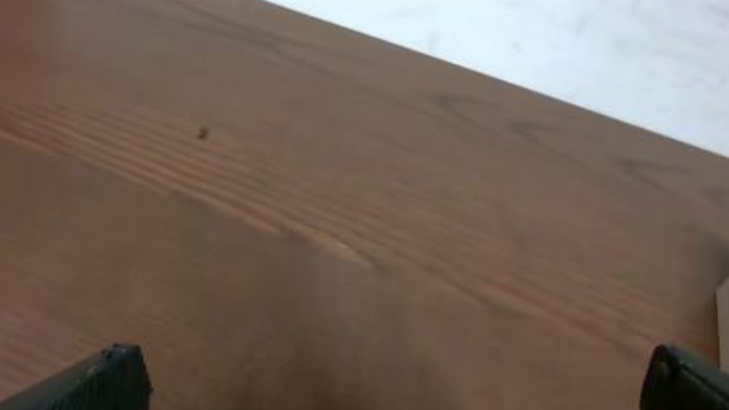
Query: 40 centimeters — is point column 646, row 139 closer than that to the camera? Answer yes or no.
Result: No.
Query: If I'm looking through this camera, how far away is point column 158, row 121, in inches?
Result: 16 inches.
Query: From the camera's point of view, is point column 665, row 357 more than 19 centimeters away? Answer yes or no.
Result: No.
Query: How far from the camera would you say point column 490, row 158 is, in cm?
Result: 46 centimeters.
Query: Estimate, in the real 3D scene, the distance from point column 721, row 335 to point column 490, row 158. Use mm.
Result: 220 millimeters.
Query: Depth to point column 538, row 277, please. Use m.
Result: 0.36 meters.
